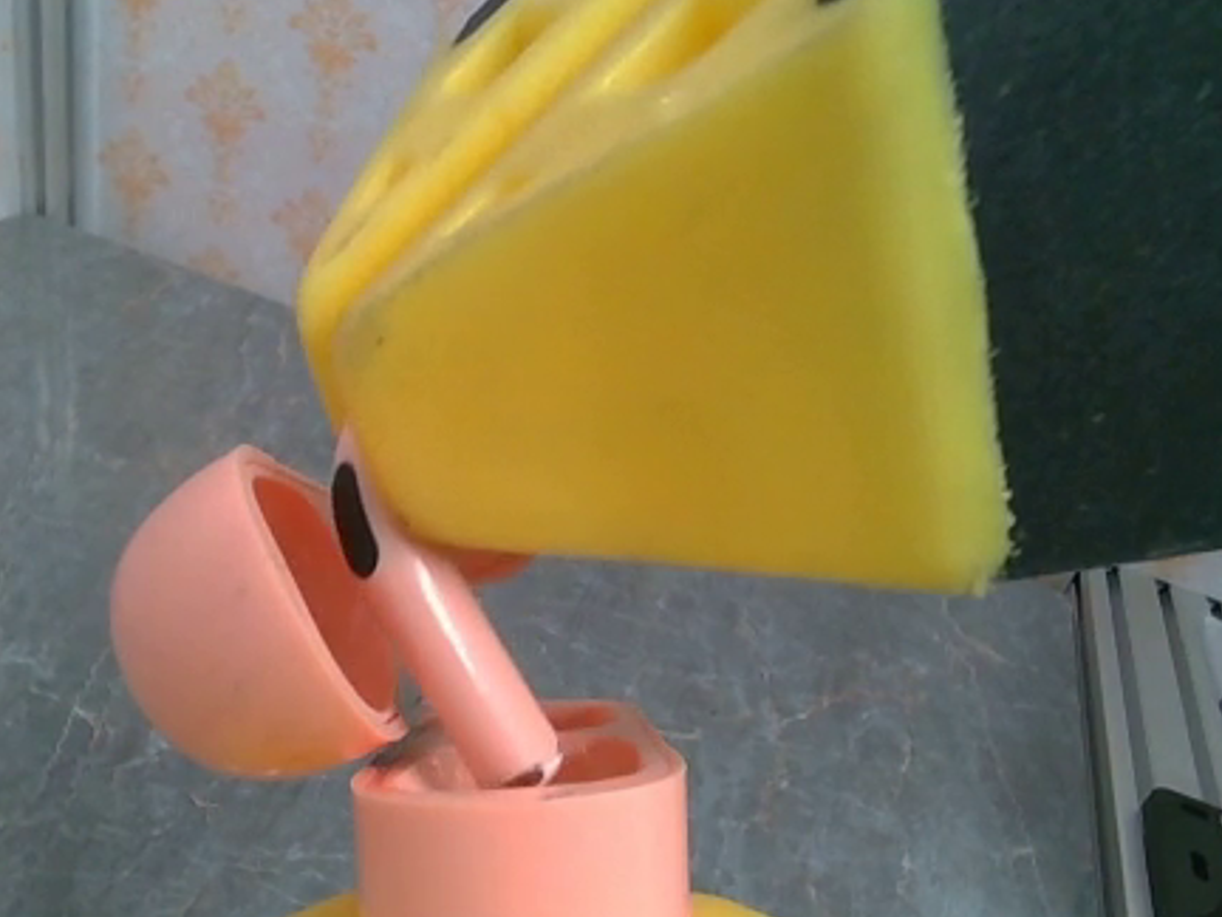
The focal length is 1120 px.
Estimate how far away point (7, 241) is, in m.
0.704
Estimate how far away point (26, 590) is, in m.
0.436
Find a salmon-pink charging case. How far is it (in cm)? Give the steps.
Location: (255, 649)
Edge pixels: (183, 484), (305, 773)
Span in the image = √((305 − 183)² + (773 − 484)²) = 314 px
Real span ≈ 1.9 cm
Depth = focal length × real span ÷ span in the image = 1120 × 1.9 ÷ 314 = 6.8 cm
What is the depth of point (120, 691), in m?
0.401
